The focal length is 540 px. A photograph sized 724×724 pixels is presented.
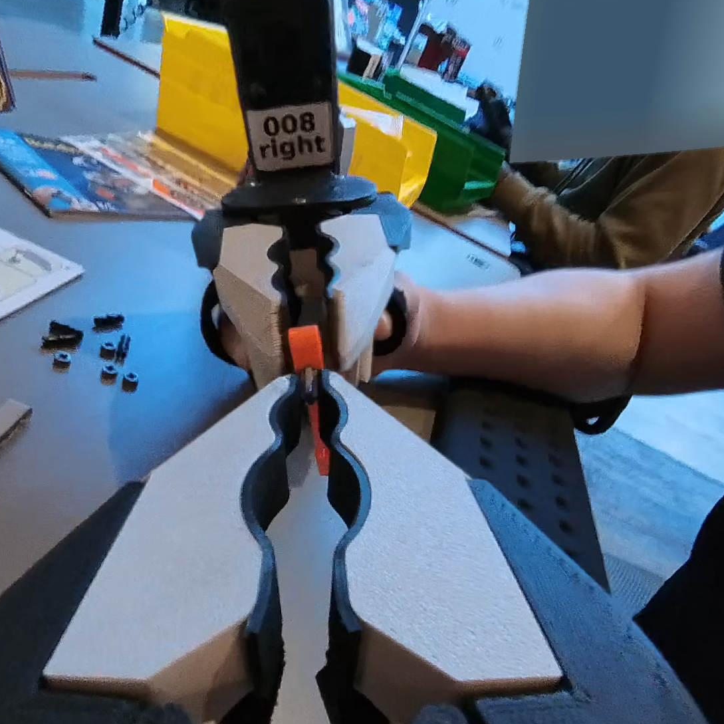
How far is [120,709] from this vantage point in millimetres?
55

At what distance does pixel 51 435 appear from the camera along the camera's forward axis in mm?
208

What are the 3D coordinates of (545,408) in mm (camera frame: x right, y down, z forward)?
(130, 37, 400)

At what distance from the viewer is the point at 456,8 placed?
3603mm

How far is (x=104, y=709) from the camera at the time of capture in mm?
55

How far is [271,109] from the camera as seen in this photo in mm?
256

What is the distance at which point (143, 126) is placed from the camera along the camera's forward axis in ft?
1.95

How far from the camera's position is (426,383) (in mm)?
399

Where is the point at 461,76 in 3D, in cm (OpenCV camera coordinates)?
(59.2, -177.0, 372.3)

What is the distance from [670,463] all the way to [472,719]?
2.80m

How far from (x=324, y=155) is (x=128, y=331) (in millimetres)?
139

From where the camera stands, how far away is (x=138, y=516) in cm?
8.3

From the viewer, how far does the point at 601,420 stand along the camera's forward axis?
1.16 m

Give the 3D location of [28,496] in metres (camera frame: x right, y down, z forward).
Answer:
(-0.123, 0.050, 0.181)

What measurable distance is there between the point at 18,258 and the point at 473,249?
0.61 m

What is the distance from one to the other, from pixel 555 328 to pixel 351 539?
33.5 centimetres
